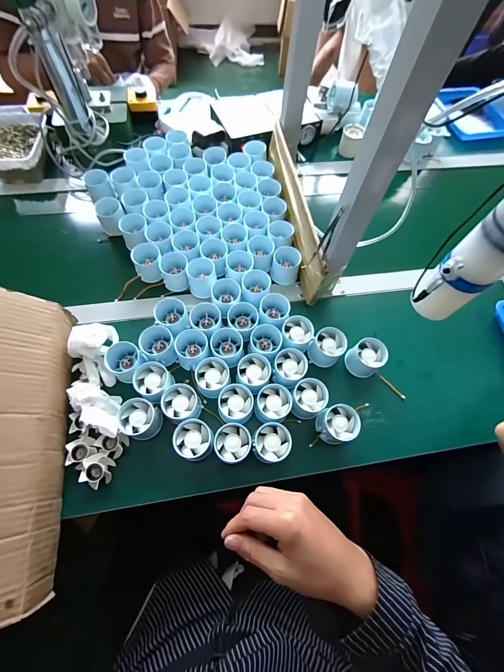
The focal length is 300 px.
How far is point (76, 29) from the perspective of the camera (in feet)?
1.594

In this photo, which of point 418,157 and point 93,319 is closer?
point 93,319

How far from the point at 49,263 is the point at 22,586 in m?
0.788

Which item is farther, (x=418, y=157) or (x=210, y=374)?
(x=418, y=157)

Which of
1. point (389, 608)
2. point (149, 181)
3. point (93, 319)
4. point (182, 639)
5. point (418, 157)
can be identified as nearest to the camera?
point (389, 608)

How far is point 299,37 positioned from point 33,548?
838mm

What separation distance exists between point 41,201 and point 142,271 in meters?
0.403

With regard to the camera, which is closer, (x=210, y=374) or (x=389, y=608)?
(x=389, y=608)

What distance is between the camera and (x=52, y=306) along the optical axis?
46.4 cm

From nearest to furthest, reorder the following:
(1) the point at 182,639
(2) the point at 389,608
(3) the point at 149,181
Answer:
(2) the point at 389,608, (1) the point at 182,639, (3) the point at 149,181

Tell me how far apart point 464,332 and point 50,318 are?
0.729 metres

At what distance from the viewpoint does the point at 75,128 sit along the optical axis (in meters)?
0.635

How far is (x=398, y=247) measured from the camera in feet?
3.832

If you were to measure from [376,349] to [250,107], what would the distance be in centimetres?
66.9

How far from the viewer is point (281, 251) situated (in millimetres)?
566

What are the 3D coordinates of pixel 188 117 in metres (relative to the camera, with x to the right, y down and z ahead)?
(-0.166, -0.574, 0.781)

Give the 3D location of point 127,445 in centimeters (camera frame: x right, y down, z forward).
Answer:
(-18.9, 16.7, 45.2)

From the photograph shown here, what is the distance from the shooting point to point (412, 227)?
1.088m

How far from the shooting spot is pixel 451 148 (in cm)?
82.0

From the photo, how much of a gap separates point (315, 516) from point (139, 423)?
266mm

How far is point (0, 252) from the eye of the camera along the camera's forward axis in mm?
792

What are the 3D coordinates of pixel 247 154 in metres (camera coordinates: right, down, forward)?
(-0.010, -0.412, 0.672)

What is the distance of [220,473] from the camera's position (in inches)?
18.12
